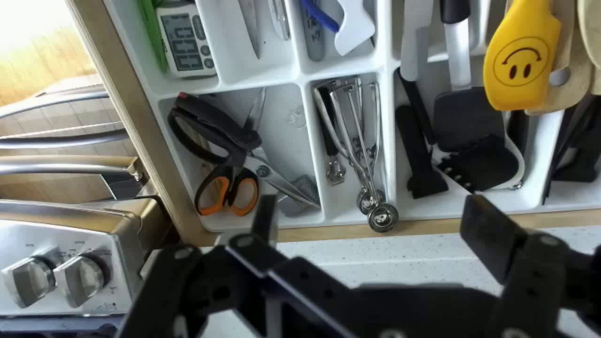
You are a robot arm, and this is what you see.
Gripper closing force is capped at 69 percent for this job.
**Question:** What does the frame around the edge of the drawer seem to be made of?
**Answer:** The drawer's frame seems to be made of light-coloured wood.

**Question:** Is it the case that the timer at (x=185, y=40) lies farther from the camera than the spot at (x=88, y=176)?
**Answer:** no

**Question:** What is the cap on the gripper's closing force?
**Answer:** The gripper's closing force is capped at 69 percent.

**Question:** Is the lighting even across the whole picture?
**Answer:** No, the upper left corner is much brighter than the rest of the picture.

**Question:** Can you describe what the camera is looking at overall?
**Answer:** The camera looks down into an open kitchen drawer where utensils are sorted into white compartments. Part of a stove with control knobs is at the lower left, and the dark gripper reaches in from the bottom edge.

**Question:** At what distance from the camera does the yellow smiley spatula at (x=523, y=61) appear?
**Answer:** It's about 332 millimetres away.

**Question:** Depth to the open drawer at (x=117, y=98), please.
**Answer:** Looks like 375 millimetres.

